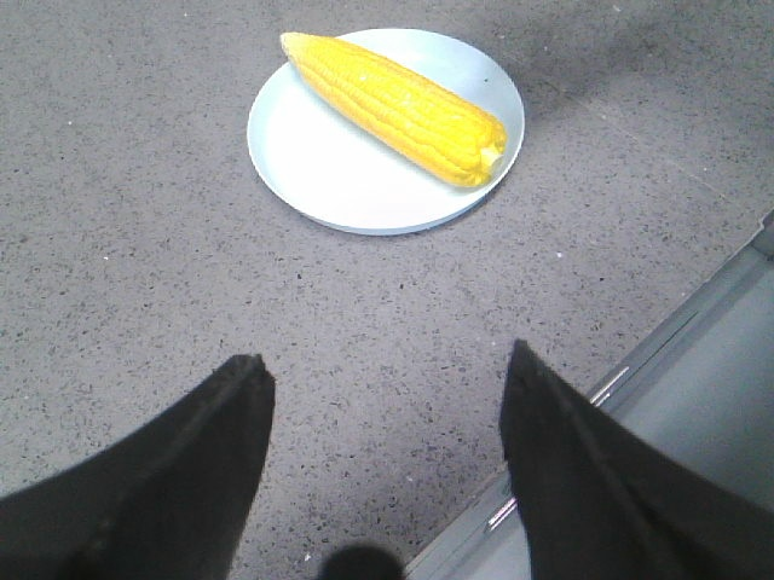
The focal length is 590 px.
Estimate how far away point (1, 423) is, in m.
0.32
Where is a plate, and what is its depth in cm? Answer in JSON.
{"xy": [319, 156], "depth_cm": 39.9}
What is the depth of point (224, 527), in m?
0.10
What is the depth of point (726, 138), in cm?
39.4
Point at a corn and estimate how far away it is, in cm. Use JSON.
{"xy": [393, 106], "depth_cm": 36.2}
